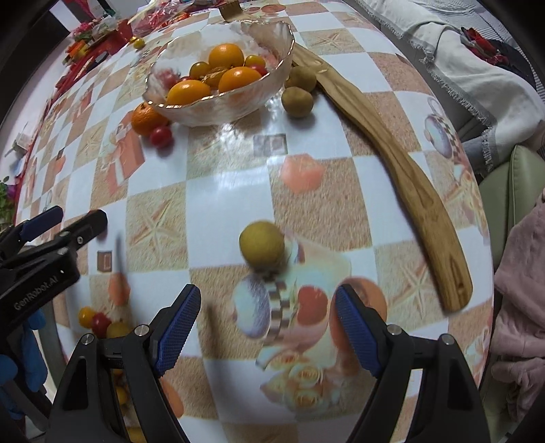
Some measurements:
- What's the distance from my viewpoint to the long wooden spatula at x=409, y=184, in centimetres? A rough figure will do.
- 12 cm.
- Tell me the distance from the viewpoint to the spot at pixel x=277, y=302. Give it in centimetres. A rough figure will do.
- 13 cm.
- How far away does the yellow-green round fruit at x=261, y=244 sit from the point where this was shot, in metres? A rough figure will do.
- 0.11 m.
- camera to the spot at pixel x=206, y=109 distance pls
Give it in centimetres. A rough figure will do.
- 11 cm.
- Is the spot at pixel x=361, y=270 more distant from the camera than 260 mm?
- No.
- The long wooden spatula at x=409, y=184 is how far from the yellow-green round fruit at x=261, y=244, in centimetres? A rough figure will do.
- 11 cm.
